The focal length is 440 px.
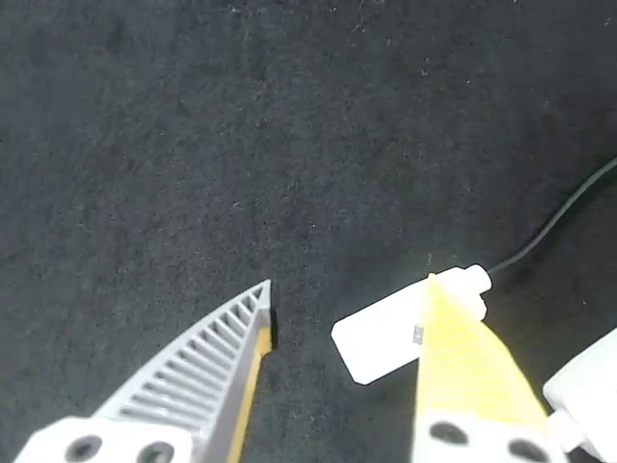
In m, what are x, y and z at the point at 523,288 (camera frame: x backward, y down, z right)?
(-0.162, 0.023, 0.083)

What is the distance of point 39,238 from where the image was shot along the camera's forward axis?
0.180m

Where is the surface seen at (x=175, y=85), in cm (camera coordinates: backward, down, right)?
(-18.3, -5.9, -5.1)

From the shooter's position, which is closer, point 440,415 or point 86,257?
point 440,415

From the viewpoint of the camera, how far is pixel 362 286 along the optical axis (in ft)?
0.549

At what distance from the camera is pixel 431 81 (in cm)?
17.4

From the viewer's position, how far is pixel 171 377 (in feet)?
0.291

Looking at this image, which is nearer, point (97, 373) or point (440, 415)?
point (440, 415)

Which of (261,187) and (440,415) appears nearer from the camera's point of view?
(440,415)

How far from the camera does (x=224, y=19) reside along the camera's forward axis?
0.184 metres

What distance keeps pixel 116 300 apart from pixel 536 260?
6.36 inches

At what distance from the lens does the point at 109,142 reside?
18.3 cm

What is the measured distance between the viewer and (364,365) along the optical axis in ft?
0.441

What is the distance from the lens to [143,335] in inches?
6.77

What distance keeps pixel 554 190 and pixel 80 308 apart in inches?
7.43

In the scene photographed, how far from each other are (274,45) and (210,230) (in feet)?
0.262

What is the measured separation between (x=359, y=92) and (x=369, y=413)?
0.123 meters

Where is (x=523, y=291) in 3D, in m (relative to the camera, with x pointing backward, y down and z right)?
(-0.162, 0.024, 0.083)

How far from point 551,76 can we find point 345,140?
0.272ft

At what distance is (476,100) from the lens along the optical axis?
6.75 inches
